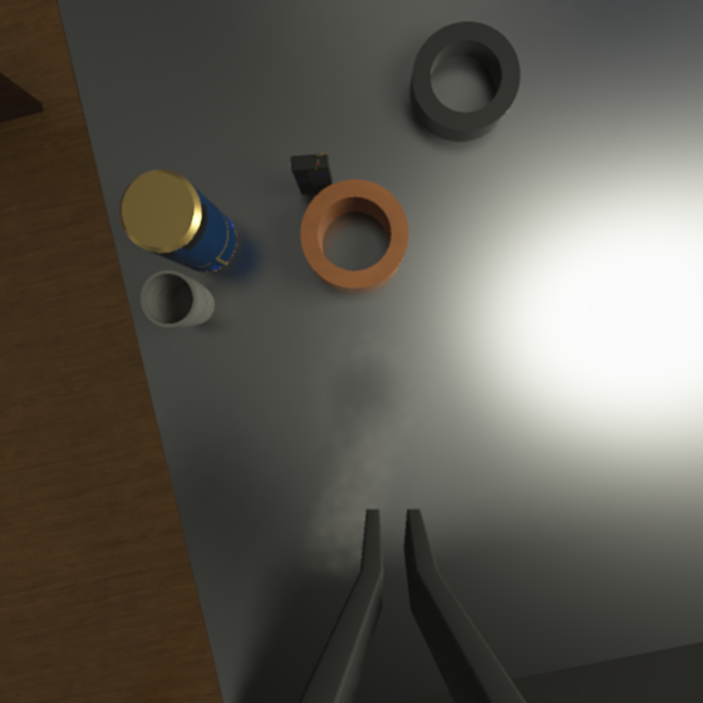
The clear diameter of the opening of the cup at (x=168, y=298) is 51 millimeters.
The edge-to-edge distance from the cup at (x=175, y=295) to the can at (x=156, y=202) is 9 millimeters.
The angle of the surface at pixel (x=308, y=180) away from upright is 0°.
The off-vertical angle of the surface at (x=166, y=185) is 90°.
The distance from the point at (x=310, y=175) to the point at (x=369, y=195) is 63 millimeters.
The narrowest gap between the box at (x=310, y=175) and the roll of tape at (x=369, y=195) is 9 millimeters.
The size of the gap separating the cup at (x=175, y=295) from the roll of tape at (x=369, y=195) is 115 millimeters.
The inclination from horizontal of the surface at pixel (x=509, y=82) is 1°.
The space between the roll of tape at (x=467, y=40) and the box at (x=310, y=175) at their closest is 118 millimeters.
